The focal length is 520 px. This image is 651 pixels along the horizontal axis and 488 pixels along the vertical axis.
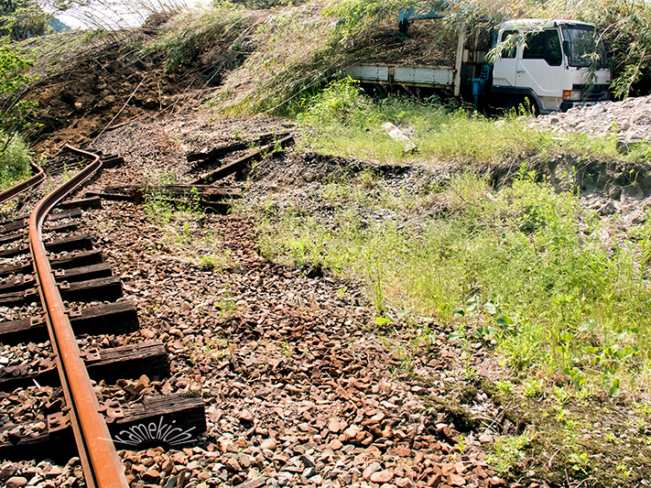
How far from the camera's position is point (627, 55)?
13.3 metres

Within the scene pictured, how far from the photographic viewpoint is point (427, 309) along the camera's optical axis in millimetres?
4923

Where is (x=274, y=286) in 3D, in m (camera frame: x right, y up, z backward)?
(-0.54, -0.45, -5.47)

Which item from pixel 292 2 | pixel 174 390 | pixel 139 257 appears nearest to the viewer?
pixel 174 390

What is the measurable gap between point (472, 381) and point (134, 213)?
582 centimetres

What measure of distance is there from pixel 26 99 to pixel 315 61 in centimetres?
1145

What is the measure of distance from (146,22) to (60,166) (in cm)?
1507

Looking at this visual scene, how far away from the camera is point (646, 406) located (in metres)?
3.41

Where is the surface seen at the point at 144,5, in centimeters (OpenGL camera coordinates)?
(-887, 1169, -2512)

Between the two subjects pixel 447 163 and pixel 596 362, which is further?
pixel 447 163

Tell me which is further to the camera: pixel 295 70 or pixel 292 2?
pixel 292 2

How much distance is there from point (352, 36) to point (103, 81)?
424 inches

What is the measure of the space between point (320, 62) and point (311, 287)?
1183 cm

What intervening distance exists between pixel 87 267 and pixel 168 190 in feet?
13.0

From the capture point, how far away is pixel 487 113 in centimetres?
1398

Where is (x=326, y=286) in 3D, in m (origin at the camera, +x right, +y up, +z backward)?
(0.01, -0.45, -5.52)

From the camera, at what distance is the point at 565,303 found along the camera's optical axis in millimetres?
4666

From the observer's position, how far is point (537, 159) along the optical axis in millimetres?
8010

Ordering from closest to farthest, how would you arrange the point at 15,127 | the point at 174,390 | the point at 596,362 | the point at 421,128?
the point at 174,390 < the point at 596,362 < the point at 421,128 < the point at 15,127

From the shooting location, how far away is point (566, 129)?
9088 mm

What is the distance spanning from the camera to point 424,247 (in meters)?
6.50

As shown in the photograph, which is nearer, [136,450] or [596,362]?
[136,450]

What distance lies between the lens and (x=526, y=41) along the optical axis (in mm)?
12857
